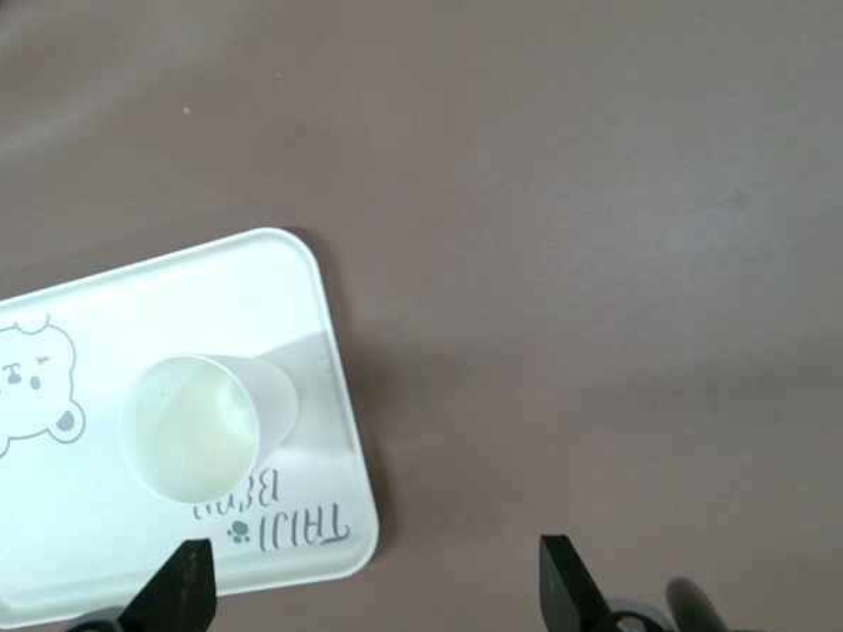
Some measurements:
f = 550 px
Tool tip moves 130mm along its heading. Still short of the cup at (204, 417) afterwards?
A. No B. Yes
B
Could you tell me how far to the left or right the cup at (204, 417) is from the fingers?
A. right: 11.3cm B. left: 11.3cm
B
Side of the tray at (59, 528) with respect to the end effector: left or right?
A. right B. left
B
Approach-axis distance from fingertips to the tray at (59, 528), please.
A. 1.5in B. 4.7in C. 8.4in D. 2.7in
C
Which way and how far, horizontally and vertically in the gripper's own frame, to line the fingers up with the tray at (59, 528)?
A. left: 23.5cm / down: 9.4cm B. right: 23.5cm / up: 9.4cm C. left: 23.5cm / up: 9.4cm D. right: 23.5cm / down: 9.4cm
A
